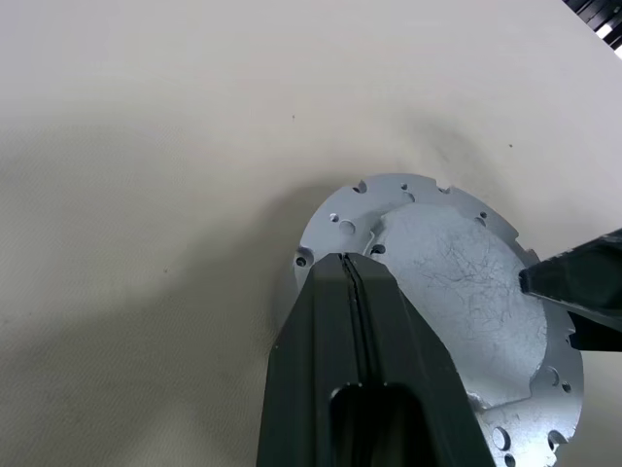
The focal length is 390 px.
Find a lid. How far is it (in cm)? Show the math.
Position in the image: (456, 282)
Opposite edges: (333, 194), (580, 413)
Apparent size = sqrt((580 - 333)^2 + (413 - 194)^2) = 330 px
Physical size: about 9.6 cm
Distance = focal length * physical size / apparent size = 390 * 9.6 / 330 = 11.3 cm
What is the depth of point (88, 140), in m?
0.123
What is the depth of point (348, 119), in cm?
17.9
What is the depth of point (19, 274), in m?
0.099
